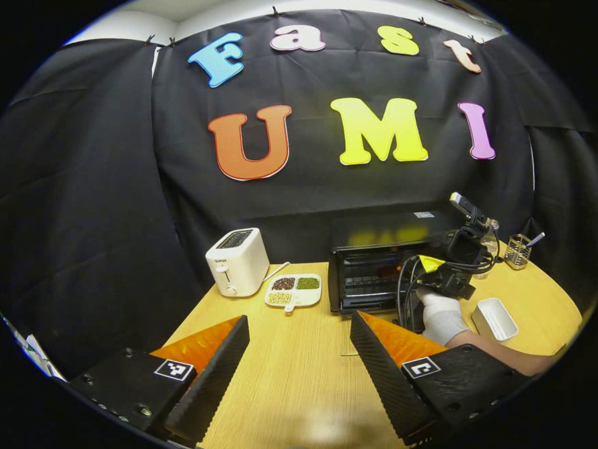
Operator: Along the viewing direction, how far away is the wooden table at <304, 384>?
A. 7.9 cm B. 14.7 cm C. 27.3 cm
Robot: C.
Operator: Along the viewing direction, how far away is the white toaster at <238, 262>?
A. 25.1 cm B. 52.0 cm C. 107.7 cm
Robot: B.
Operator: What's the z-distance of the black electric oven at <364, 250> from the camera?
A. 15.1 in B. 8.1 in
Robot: A.
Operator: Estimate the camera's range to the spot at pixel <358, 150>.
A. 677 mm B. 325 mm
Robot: A.
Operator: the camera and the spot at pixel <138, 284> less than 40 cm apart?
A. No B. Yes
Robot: A.
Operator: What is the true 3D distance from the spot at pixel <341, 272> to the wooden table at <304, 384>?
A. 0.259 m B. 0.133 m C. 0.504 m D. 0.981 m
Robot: A.
